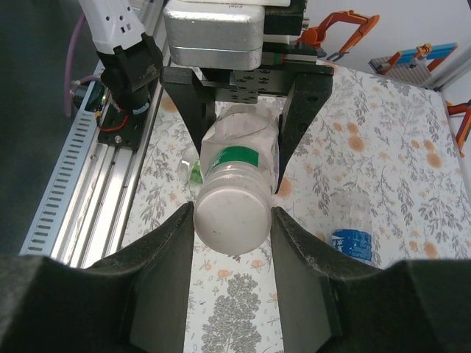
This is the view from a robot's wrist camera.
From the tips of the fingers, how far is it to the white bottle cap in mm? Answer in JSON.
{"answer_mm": 7}

